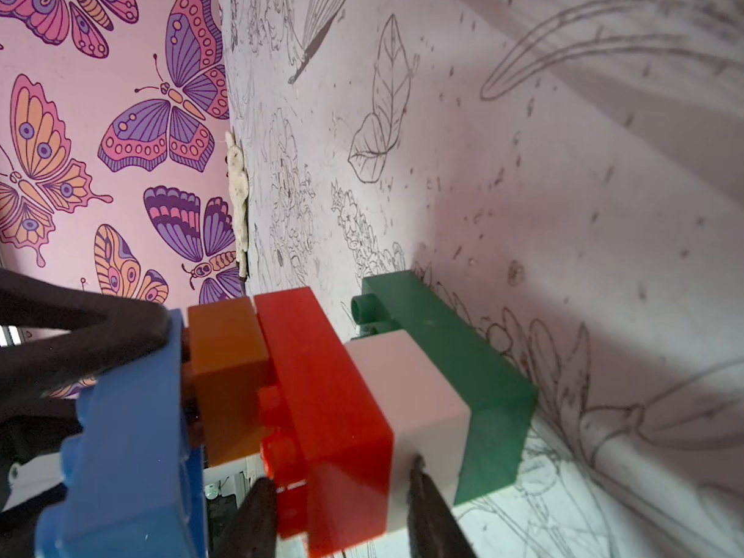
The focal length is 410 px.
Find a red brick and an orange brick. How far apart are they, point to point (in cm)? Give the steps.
Red brick: at (331, 402), depth ≈ 9.5 cm
Orange brick: at (225, 376), depth ≈ 10.5 cm
Offset in the image plane ≈ 2.7 cm
Depth offset = 10.5 - 9.5 = 1.0 cm
Total distance = √(offset in the image plane² + depth offset²) = √(2.7² + 1.0²) = 2.9 cm
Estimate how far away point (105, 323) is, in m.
0.108
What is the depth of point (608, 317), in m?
0.079
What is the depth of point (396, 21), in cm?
13.8
